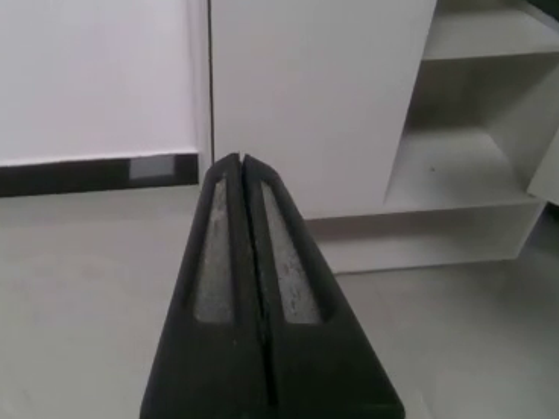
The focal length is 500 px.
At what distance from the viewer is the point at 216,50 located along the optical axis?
44.1cm

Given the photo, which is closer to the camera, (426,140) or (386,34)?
(386,34)

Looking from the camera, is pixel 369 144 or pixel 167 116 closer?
pixel 369 144

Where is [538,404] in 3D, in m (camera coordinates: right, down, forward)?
(0.286, 0.219, 0.615)

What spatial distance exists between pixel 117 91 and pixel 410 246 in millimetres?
472

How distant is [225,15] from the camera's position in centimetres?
42.3

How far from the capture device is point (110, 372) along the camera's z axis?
1.855 ft

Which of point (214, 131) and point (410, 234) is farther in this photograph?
point (410, 234)

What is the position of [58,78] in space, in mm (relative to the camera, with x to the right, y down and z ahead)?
(-307, -183, 647)

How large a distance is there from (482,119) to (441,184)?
0.480 ft

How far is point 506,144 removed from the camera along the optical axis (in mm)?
707

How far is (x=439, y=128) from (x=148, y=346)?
1.655 feet

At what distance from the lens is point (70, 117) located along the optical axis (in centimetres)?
68.6

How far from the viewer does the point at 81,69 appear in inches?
25.46

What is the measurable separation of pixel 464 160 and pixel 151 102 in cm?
43.8

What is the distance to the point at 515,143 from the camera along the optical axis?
0.686m

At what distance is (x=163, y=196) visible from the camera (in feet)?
2.535
